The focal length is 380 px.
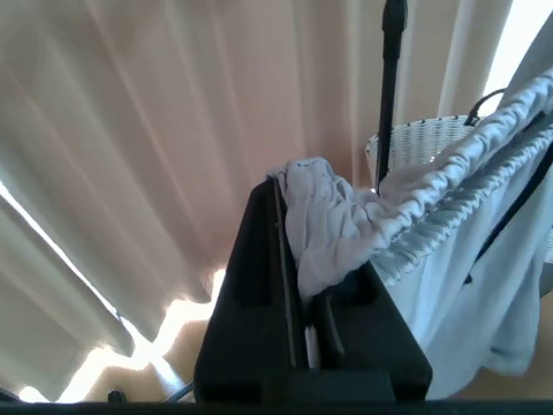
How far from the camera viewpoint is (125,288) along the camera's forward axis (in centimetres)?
95.6

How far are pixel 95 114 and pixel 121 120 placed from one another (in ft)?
0.211

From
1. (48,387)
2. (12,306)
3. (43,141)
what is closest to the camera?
(43,141)

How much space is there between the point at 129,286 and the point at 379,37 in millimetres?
894

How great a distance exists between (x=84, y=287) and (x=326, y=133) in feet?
2.382

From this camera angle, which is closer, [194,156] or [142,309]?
[194,156]

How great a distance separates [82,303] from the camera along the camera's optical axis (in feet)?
2.909

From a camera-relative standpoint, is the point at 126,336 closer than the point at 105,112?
No

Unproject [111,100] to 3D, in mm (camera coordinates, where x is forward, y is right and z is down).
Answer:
(673, -299, -194)

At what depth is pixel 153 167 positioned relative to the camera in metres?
0.816

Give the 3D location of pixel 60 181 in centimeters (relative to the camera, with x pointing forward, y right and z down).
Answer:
(71.2, -41.6, -5.1)

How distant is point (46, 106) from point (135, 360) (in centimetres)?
76.2

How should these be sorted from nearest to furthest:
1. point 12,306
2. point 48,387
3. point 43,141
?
point 43,141 < point 12,306 < point 48,387

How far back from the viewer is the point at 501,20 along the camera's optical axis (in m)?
1.144

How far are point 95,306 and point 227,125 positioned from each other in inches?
21.55

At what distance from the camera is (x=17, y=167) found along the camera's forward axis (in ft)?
2.071

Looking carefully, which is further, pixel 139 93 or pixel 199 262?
pixel 199 262

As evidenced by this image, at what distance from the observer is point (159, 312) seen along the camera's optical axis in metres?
1.099

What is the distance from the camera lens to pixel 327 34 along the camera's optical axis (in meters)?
0.860

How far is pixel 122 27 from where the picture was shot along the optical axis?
62.6 cm

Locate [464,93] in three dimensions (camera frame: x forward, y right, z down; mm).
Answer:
(1277, 624, -378)

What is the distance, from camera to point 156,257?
966 millimetres

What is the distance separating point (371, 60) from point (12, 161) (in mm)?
840
